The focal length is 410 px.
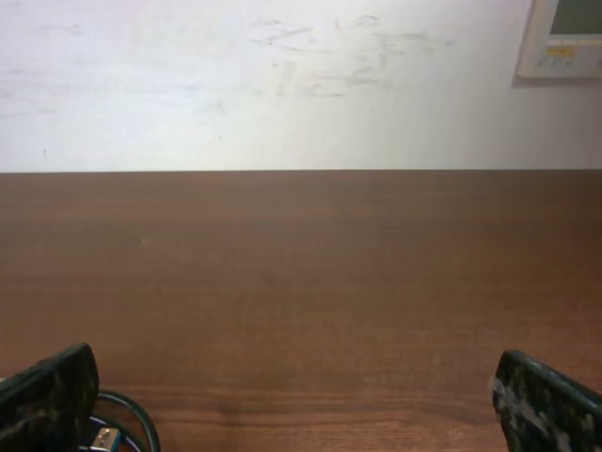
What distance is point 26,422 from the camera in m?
0.071

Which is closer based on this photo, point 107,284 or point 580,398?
point 580,398

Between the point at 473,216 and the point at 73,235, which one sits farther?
the point at 473,216

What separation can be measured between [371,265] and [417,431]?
0.595 ft

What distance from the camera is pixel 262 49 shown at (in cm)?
53.8

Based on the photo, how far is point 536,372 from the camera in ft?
0.265

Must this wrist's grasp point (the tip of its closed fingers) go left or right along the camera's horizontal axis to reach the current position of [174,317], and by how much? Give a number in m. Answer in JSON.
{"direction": "left", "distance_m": 0.109}

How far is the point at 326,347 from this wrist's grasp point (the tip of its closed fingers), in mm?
241

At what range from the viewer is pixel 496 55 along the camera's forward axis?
21.90 inches

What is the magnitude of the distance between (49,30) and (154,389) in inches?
19.08

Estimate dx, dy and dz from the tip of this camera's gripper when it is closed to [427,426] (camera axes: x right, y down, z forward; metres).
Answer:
(0.084, 0.098, 0.174)

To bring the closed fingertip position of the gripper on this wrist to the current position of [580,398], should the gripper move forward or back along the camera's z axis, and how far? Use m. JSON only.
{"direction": "back", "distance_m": 0.025}

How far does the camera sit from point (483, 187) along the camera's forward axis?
1.933ft

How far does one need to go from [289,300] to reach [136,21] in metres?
0.411

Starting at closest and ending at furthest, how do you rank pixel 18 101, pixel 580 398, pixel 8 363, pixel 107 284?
1. pixel 580 398
2. pixel 8 363
3. pixel 107 284
4. pixel 18 101

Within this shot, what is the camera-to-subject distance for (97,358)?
1.025 ft

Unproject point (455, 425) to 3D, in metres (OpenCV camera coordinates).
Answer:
(0.103, 0.132, 0.270)

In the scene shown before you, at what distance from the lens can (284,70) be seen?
1.816 feet

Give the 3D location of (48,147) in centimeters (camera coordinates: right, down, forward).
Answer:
(-37.3, -11.6, 59.4)

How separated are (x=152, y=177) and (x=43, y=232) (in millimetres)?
175

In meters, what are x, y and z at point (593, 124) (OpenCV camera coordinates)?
(0.446, -0.154, 0.615)

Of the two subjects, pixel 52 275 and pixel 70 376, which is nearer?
pixel 70 376

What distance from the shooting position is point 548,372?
0.079 metres

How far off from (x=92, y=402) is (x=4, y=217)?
0.516 metres

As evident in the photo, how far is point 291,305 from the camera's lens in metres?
0.368

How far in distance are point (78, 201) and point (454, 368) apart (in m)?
0.489

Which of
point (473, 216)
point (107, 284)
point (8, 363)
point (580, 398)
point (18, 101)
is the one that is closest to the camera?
point (580, 398)
